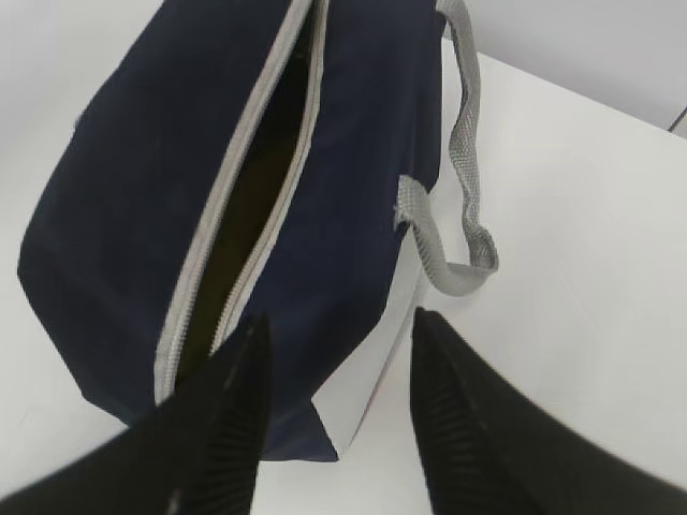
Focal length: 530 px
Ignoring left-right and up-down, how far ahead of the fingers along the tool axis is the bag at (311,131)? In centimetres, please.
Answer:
11.4
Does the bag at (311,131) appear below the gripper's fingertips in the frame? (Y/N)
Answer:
N
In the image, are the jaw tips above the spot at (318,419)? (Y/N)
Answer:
Y
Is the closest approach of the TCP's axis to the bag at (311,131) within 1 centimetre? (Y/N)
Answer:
N
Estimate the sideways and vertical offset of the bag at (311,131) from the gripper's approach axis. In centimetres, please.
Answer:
left 1.0 and up 2.4
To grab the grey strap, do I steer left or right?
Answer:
right
